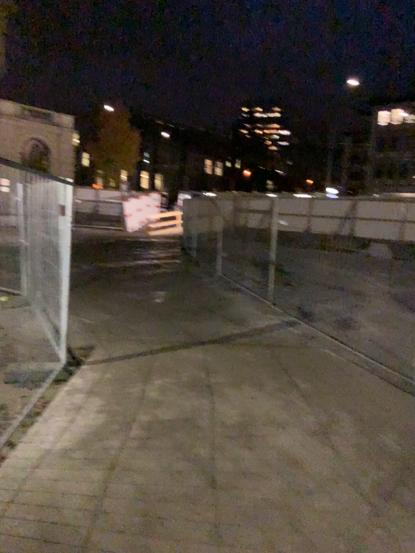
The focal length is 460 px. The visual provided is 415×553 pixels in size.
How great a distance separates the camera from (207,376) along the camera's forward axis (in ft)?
15.3

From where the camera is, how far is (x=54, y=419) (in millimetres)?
3277

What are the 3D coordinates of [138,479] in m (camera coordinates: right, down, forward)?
(-0.38, 1.16, 2.56)

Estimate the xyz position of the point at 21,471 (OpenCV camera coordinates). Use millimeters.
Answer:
(-1026, 1113, 2557)

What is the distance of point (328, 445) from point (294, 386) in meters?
1.34

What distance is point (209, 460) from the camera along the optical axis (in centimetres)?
284

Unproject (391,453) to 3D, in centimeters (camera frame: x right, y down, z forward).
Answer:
(122, 121, 305)

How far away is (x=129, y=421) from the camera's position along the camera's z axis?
132 inches

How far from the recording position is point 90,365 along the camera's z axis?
15.4ft

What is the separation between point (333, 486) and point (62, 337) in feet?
8.42

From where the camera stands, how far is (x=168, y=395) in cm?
398

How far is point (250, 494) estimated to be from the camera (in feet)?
8.16

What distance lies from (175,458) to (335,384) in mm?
2355

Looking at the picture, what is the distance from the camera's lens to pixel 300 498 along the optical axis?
2.48m

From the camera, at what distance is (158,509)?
2.29 meters
